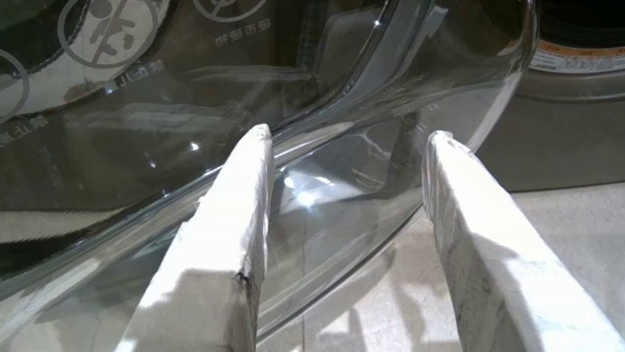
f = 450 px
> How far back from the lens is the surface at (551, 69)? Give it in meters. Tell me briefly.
I'd say 0.591 m.
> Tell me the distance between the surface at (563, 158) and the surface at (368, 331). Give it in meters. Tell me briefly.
0.436 m
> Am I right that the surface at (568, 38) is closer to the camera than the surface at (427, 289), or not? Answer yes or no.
yes
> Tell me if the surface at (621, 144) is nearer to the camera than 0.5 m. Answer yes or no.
no
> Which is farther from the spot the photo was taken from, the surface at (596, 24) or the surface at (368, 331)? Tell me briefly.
The surface at (368, 331), I'd say.
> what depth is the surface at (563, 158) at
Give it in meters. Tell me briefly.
The camera is 0.771 m from the surface at (563, 158).
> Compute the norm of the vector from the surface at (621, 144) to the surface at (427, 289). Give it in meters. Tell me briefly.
I'd say 0.398 m.
